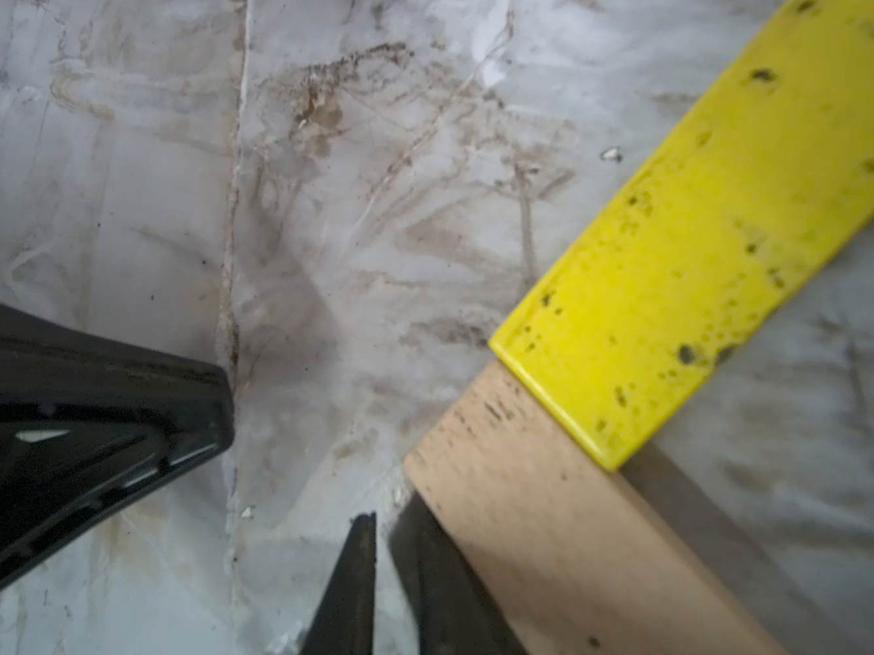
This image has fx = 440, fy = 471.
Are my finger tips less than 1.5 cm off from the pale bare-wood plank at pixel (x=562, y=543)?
Nope

